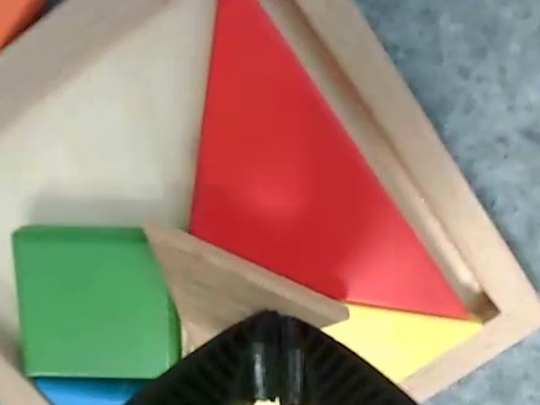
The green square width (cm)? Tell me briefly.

Around 3.3 cm across.

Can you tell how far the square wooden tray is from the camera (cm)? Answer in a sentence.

The depth is 12.5 cm.

